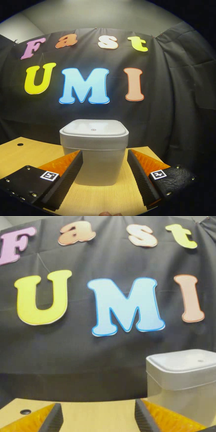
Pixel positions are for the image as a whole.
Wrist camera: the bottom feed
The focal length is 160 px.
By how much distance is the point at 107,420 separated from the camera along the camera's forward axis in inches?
21.37

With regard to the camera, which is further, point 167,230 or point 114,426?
point 167,230

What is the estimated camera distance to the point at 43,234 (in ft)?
2.728

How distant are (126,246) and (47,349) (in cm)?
80.9

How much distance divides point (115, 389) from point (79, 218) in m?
1.264

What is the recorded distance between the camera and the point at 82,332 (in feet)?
2.557

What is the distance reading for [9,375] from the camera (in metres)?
0.728

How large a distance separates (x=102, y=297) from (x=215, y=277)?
2.504 feet

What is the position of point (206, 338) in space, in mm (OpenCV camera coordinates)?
(617, 85, 839)

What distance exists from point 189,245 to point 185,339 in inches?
28.47

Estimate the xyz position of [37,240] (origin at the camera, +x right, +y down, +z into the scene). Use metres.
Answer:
(-0.438, -0.630, 0.824)

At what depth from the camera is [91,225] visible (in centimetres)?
86.0

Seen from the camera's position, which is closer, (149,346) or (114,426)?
(114,426)

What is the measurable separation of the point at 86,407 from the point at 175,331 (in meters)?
0.656

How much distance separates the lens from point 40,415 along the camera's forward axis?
0.103 meters

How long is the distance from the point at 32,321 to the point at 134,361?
0.588 meters

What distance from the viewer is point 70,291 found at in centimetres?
79.4

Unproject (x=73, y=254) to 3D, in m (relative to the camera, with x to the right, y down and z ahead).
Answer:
(-0.193, -0.466, 0.829)

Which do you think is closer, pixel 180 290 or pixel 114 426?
pixel 114 426

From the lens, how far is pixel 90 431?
0.462m

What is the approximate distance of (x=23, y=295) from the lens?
0.772 meters
